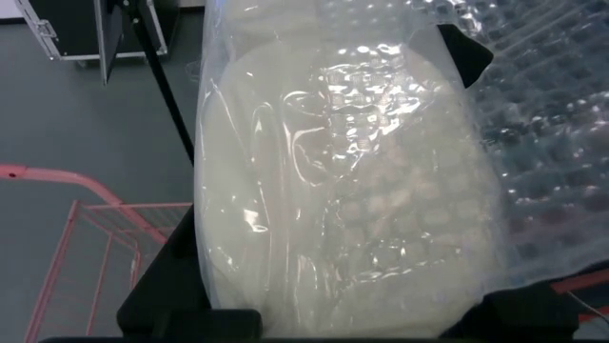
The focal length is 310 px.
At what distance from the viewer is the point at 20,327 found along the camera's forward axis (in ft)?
3.993

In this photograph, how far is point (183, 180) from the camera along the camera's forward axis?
1685 millimetres
